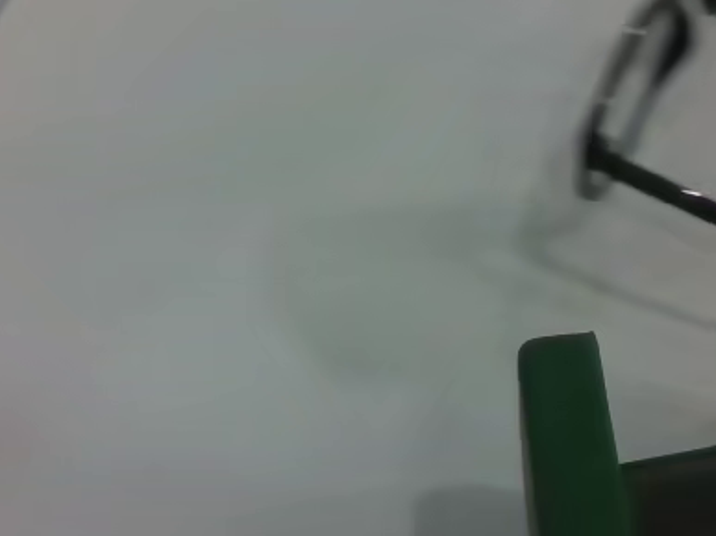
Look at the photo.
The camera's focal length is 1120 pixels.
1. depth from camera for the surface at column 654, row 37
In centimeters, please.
36.9 cm
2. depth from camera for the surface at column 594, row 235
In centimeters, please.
33.5 cm
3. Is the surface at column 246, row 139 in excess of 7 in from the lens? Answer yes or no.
yes
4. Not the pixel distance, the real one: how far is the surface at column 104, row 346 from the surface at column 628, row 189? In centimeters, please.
16.5 cm
